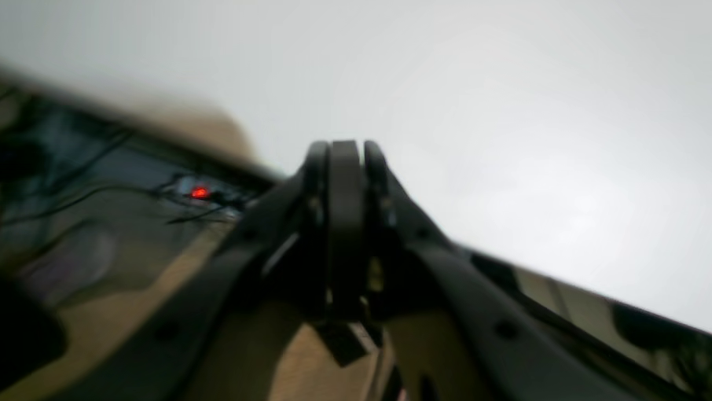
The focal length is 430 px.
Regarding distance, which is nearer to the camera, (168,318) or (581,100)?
(168,318)

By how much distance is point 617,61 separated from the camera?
0.160 m

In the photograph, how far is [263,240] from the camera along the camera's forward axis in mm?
82

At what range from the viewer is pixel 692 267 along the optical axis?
0.171m

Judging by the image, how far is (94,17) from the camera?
134 mm

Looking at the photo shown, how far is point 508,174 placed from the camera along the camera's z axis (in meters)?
0.158

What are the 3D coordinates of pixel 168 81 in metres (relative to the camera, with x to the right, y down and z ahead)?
(-0.062, -0.040, 0.139)

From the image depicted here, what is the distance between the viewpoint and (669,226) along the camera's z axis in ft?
0.551

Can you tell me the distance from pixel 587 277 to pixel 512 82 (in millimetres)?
79

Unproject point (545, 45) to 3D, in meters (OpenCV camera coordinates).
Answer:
(0.068, -0.056, 0.155)

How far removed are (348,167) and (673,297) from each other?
15.1cm

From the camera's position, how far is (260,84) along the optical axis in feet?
0.470

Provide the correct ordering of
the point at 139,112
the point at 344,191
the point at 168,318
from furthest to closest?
the point at 139,112
the point at 344,191
the point at 168,318

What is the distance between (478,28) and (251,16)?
7.9 centimetres

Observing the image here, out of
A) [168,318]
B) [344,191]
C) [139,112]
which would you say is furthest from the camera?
[139,112]

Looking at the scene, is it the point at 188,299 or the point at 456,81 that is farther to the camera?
the point at 456,81

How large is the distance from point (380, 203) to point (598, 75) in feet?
0.385

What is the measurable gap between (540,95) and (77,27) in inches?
6.30

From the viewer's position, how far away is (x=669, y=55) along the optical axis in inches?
6.39

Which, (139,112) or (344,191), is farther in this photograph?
(139,112)

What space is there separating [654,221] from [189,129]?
17.5 centimetres

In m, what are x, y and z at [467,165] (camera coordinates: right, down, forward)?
(0.040, -0.013, 0.155)

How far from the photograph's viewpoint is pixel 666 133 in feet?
0.540
